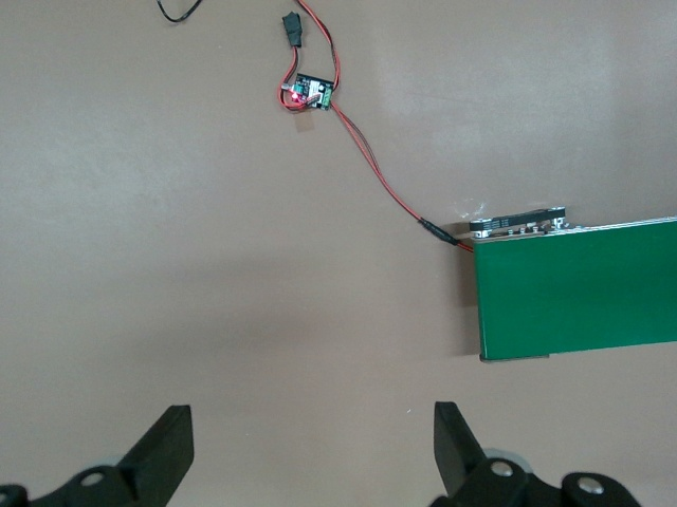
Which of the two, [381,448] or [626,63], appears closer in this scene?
[626,63]

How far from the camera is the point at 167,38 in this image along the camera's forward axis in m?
0.527

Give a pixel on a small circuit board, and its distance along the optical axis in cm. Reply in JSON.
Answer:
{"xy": [311, 93], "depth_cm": 51.7}

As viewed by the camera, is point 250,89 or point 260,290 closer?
point 250,89

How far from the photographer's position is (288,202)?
1.826ft

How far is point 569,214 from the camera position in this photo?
21.15 inches

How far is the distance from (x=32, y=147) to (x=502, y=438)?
79.1 cm

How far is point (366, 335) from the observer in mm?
585

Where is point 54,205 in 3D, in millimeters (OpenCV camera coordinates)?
(-408, -75, 577)

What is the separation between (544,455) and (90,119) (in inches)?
31.67

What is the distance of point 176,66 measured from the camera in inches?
20.97

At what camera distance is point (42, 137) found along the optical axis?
56.1 centimetres

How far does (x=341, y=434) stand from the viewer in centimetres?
61.6

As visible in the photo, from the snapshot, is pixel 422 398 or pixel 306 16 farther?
pixel 422 398

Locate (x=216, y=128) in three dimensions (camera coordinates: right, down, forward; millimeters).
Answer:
(-167, -173, 544)

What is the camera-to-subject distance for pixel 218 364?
607 millimetres

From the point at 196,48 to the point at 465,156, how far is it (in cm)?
37.7

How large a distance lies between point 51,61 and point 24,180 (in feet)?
0.545

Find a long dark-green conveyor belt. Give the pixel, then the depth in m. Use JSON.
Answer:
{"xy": [577, 290], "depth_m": 0.484}
